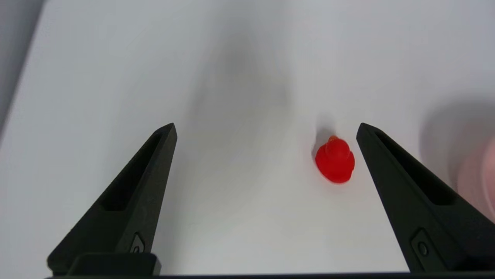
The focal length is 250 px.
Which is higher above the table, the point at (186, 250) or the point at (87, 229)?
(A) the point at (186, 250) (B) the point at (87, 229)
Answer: (B) the point at (87, 229)
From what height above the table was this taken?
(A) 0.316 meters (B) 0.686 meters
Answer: (A) 0.316 meters
